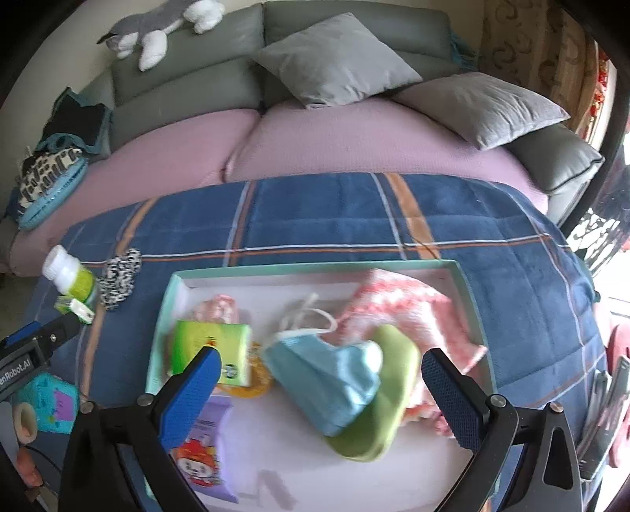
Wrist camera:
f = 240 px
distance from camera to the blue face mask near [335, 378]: 14.0 centimetres
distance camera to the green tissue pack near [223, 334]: 16.7 centimetres
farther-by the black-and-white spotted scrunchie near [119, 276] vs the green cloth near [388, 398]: 8.7 centimetres
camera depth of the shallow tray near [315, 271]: 22.5 centimetres
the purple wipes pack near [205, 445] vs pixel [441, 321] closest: the purple wipes pack near [205, 445]
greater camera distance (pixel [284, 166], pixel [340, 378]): pixel [284, 166]
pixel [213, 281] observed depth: 23.1 centimetres
